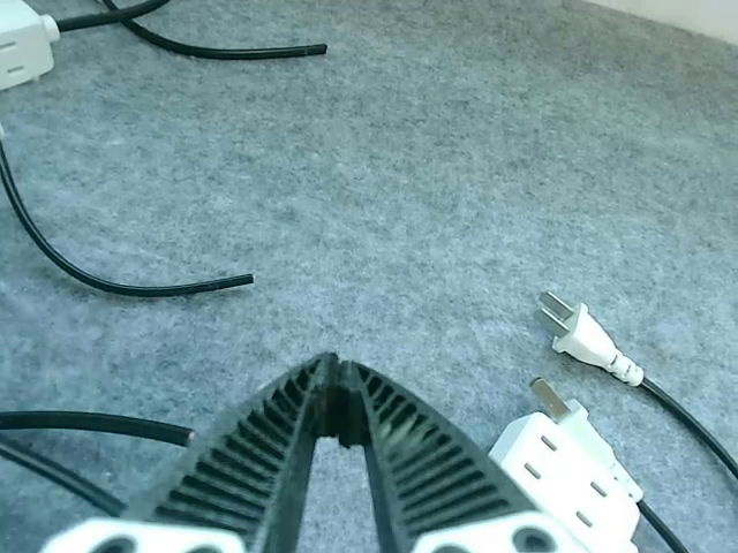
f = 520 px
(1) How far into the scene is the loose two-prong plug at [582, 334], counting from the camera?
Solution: Around 22.0 cm
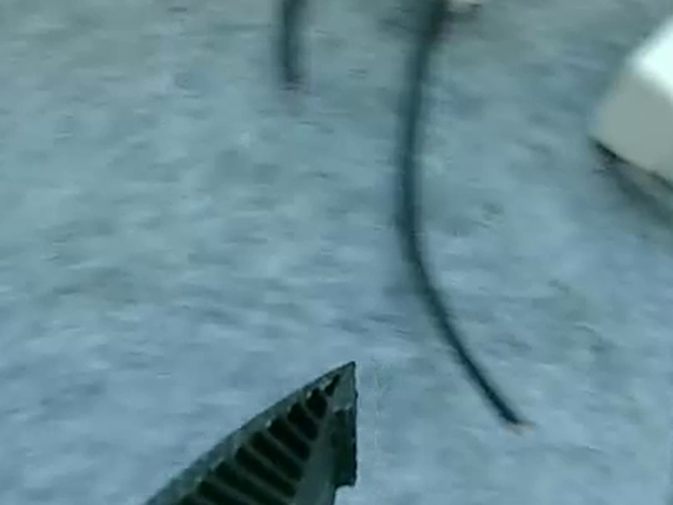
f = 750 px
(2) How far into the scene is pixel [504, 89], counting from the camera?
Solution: Around 20.3 cm
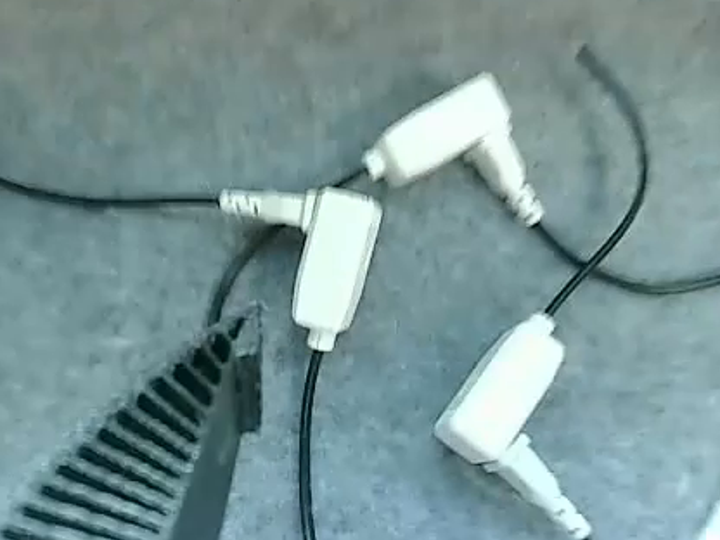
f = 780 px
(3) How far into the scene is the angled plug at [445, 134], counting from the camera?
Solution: Around 30.0 cm
